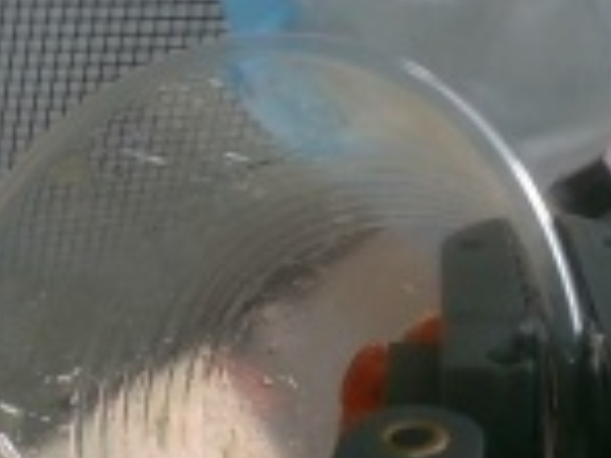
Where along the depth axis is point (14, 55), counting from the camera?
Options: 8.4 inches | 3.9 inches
8.4 inches
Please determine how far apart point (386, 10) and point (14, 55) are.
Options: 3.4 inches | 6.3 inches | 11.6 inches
3.4 inches
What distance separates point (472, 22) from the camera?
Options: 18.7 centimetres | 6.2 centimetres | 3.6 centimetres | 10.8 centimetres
18.7 centimetres
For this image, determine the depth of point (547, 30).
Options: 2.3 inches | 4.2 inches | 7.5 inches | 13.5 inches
7.5 inches
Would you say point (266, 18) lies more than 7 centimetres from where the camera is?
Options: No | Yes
Yes
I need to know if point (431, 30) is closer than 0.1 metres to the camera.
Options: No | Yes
No
